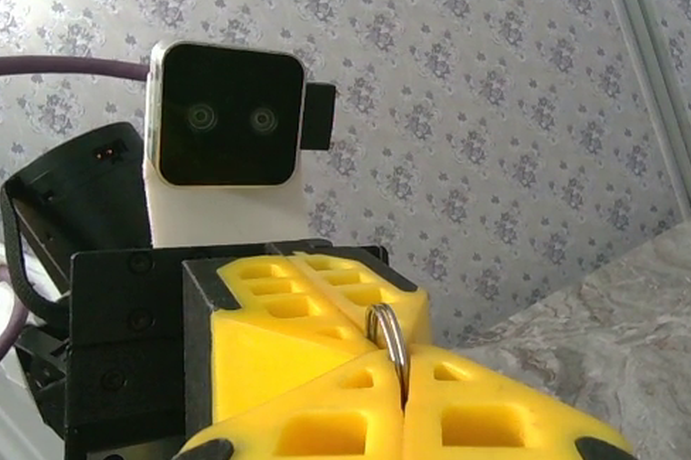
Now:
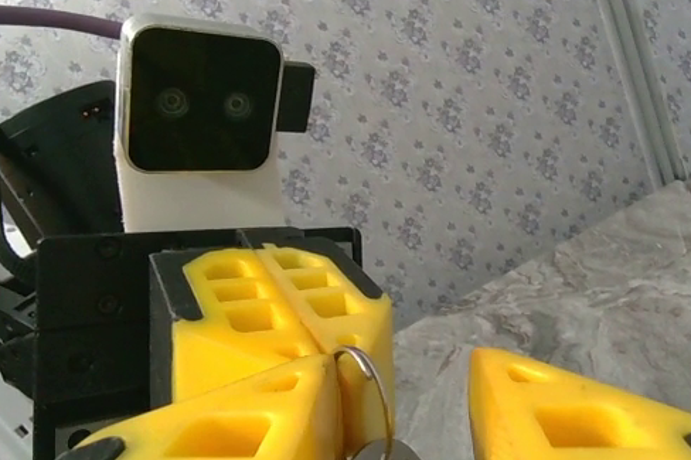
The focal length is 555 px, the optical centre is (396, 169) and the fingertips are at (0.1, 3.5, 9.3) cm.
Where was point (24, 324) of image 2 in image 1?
[60, 370]
